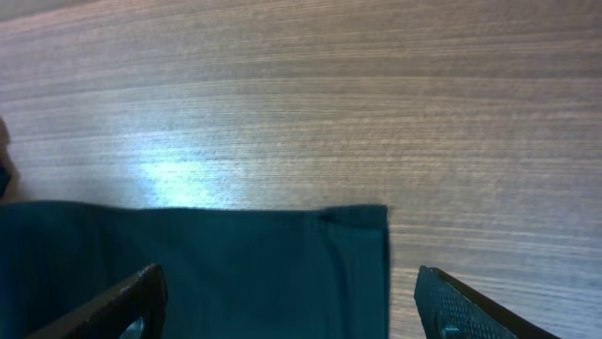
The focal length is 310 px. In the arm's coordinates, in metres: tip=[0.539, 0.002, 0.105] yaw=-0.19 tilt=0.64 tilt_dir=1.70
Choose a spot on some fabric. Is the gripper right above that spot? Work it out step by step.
Fabric: pixel (277, 274)
Where the gripper would land: (336, 250)
Error right in the picture ≈ -0.042 m
Error up in the picture ≈ -0.017 m
Picture right, in the arm's axes = (cos(yaw), sin(yaw)) = (cos(-0.19), sin(-0.19)) = (0.982, -0.189)
Picture up, in the arm's axes = (-sin(yaw), cos(yaw)) = (0.189, 0.982)
Move = error right × picture right + error up × picture up = -0.042 × (0.982, -0.189) + (-0.017) × (0.189, 0.982) = (-0.044, -0.009) m
Goal = tip + move = (0.539, 0.002) + (-0.044, -0.009) = (0.495, -0.007) m
Length of the move = √((-0.044)² + (-0.009)²) = 0.045 m
Lined up (within 0.02 m)? 0.045 ≥ 0.02, so no
